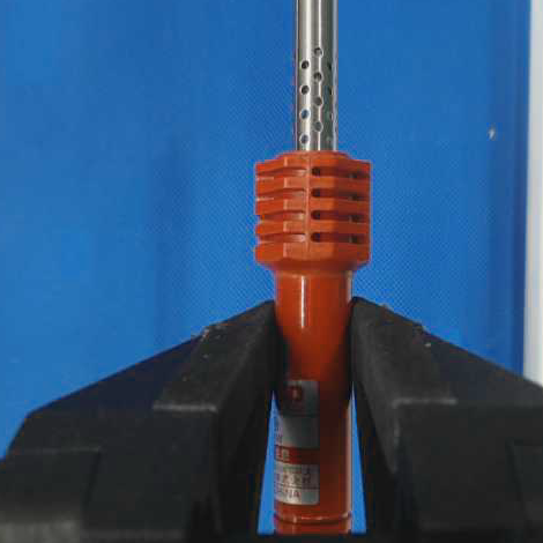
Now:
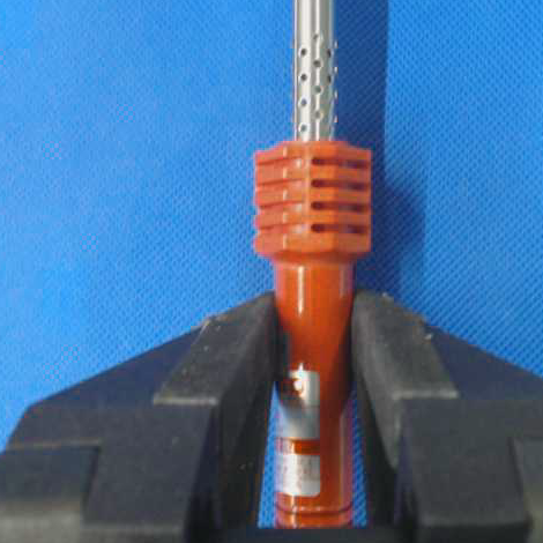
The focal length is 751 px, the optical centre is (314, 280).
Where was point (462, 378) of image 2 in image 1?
on the gripper
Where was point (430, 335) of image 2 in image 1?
on the gripper
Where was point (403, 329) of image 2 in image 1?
on the gripper
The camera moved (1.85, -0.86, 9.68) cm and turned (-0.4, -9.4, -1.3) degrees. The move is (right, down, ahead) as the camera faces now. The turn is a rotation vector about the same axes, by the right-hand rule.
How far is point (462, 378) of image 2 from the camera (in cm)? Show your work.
Same point in image 1: it moves with the camera, so can't triangulate
Depth by eye ~ 9.3 cm
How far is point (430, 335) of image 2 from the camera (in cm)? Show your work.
Same point in image 1: it moves with the camera, so can't triangulate
Depth by eye ~ 11.3 cm
